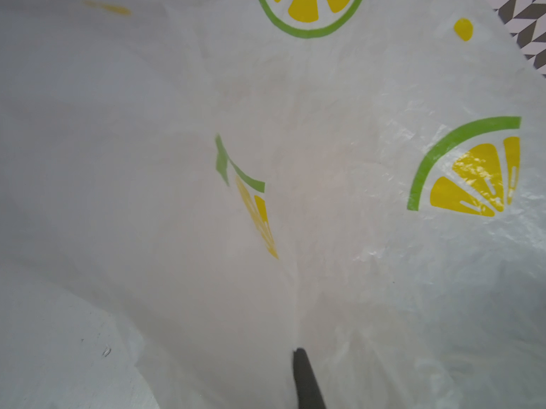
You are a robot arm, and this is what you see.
[INFO] true distance pixel (414, 29) to pixel (51, 380): 298 mm.
[INFO] pixel (347, 91) camera distance: 162 mm.
[INFO] true distance pixel (1, 303) to pixel (18, 40): 161 mm.
[INFO] pixel (0, 284) to pixel (416, 118) straight line: 278 mm.
[INFO] depth reading for pixel (0, 284): 147 mm.
[INFO] pixel (51, 380) depth (from camera): 141 mm.
[INFO] pixel (414, 29) depth value: 149 mm.
